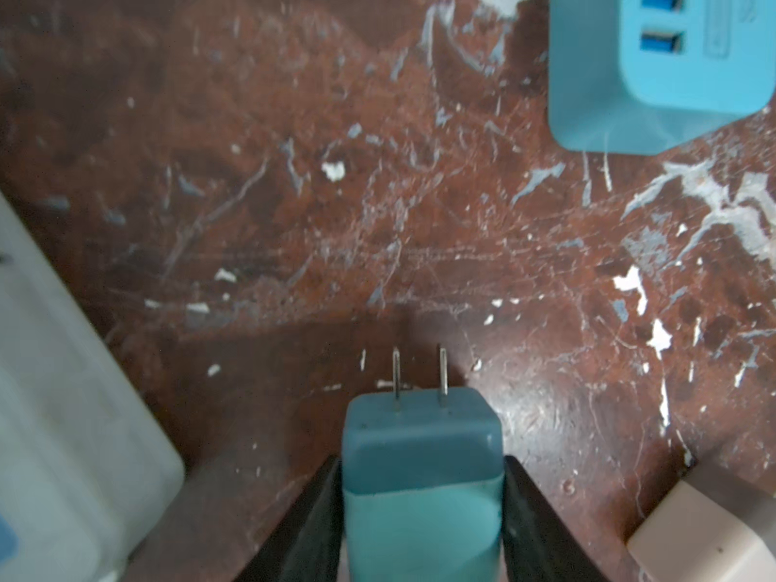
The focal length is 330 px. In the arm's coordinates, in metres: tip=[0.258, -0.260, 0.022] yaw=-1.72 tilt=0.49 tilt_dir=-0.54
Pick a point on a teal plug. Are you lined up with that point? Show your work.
Teal plug: pixel (421, 453)
Spot straight below the gripper: (422, 473)
Error right in the image ≈ -0.003 m
Error up in the image ≈ 0.015 m
Image right, in the arm's axes = (cos(yaw), sin(yaw)) = (cos(-1.72), sin(-1.72)) = (-0.149, -0.989)
Image up, in the arm's axes = (-sin(yaw), cos(yaw)) = (0.989, -0.149)
Move = error right * image right + error up * image up = -0.003 * (-0.149, -0.989) + 0.015 * (0.989, -0.149) = (0.015, 0.001) m
Target = tip + move = (0.258, -0.260) + (0.015, 0.001) = (0.273, -0.259) m
Length of the move = sqrt(0.015^2 + 0.001^2) = 0.015 m
Lined up (within 0.02 m)? 0.015 < 0.02, so yes
